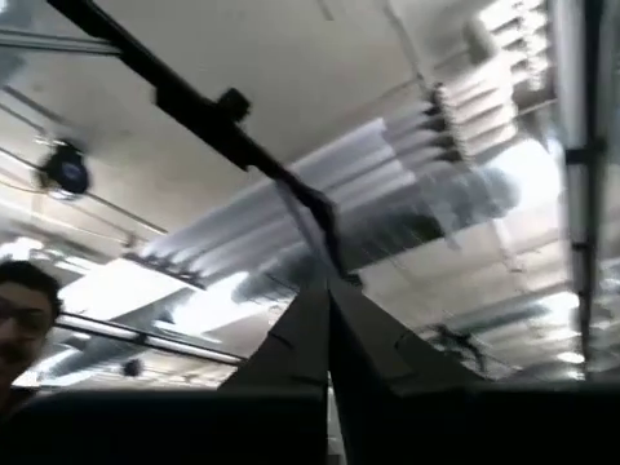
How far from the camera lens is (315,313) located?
0.273ft

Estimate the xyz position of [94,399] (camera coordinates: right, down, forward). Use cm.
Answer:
(-1.8, 1.4, 3.4)

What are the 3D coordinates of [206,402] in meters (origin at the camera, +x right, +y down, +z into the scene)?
(-0.009, 0.014, 0.034)

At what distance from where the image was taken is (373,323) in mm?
79

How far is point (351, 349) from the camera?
0.076 metres

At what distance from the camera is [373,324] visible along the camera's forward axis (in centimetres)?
7.8

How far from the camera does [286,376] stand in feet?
0.198

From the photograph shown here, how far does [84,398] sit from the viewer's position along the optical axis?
0.034 metres

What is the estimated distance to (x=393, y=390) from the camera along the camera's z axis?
59 mm

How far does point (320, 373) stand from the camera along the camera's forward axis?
2.45 inches

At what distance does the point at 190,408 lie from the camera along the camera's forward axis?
34 mm
